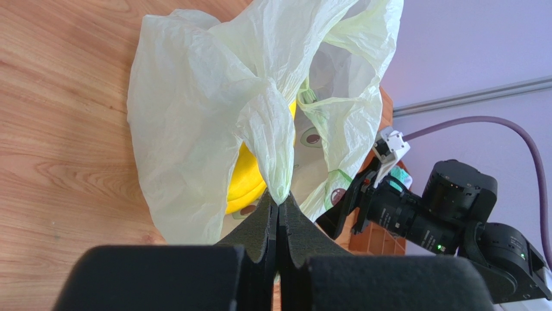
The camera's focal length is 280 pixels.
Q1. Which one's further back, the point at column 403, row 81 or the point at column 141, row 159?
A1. point at column 403, row 81

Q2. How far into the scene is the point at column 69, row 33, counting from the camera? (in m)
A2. 0.290

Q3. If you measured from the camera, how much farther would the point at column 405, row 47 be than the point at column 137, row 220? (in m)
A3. 0.444

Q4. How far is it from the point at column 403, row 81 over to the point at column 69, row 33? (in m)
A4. 0.886

